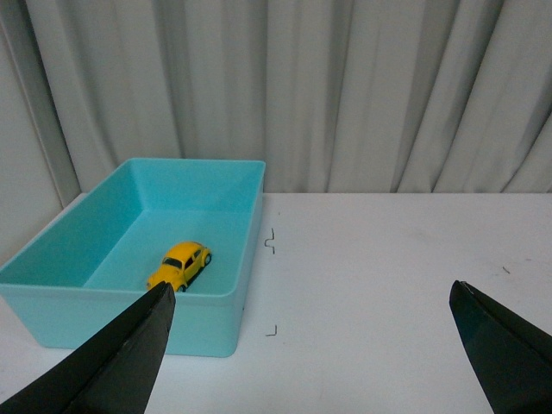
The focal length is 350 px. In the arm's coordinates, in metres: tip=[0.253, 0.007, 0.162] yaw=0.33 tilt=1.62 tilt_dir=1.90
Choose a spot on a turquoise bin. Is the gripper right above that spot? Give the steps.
Turquoise bin: pixel (220, 322)
Where the gripper would land: below the image
Error right in the image ~ -0.057 m
Error up in the image ~ 0.162 m
Image right, in the arm's axes = (cos(yaw), sin(yaw)) = (cos(0.33), sin(0.33)) = (0.946, 0.324)
Image up, in the arm's axes = (-sin(yaw), cos(yaw)) = (-0.324, 0.946)
Move = error right * image right + error up * image up = -0.057 * (0.946, 0.324) + 0.162 * (-0.324, 0.946) = (-0.106, 0.135) m
New position = tip + move = (0.253, 0.007) + (-0.106, 0.135) = (0.147, 0.142) m
Distance to move = sqrt((-0.106)**2 + 0.135**2) = 0.172 m
Lined up (within 0.02 m)? 0.172 >= 0.02, so no
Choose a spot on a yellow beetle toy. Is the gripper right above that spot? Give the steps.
Yellow beetle toy: pixel (179, 265)
Where the gripper would land: below the image
Error right in the image ~ -0.122 m
Error up in the image ~ 0.264 m
Image right, in the arm's axes = (cos(yaw), sin(yaw)) = (cos(0.33), sin(0.33)) = (0.946, 0.324)
Image up, in the arm's axes = (-sin(yaw), cos(yaw)) = (-0.324, 0.946)
Move = error right * image right + error up * image up = -0.122 * (0.946, 0.324) + 0.264 * (-0.324, 0.946) = (-0.201, 0.210) m
New position = tip + move = (0.253, 0.007) + (-0.201, 0.210) = (0.052, 0.217) m
Distance to move = sqrt((-0.201)**2 + 0.210**2) = 0.291 m
Lined up (within 0.02 m)? 0.291 >= 0.02, so no
